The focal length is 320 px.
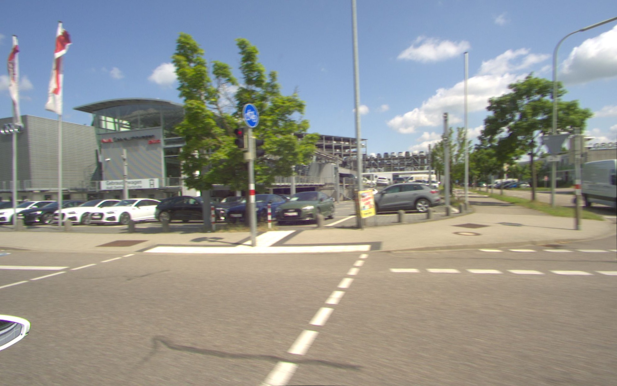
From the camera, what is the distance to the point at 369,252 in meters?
7.62

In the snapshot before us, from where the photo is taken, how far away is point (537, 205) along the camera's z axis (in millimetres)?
19713

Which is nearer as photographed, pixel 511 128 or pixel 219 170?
pixel 219 170

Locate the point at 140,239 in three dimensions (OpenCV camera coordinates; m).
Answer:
(-5.58, 1.29, 10.47)

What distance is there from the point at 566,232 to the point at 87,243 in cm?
1554

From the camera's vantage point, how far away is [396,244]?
8311 millimetres

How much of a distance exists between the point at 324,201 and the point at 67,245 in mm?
9900

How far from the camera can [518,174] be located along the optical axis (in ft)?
253

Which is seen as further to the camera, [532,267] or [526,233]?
[526,233]

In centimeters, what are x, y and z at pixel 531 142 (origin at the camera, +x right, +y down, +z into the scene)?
(1437, -351, 2038)

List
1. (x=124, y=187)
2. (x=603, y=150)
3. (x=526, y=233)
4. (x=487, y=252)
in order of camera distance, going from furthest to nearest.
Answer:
(x=603, y=150), (x=124, y=187), (x=526, y=233), (x=487, y=252)

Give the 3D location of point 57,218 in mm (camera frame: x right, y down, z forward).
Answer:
(-13596, 1025, 17057)

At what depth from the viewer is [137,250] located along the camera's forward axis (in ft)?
28.7

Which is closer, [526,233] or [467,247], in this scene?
[467,247]

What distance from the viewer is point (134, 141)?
118 feet

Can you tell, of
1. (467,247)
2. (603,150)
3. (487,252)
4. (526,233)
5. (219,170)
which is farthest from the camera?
(603,150)

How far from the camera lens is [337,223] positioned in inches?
525

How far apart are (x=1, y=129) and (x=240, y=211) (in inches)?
1934

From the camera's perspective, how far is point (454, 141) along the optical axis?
29.8m

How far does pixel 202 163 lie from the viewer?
36.6 ft

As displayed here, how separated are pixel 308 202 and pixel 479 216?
7778 mm

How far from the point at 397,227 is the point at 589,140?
6.52 m

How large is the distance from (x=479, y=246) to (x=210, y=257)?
6677 mm
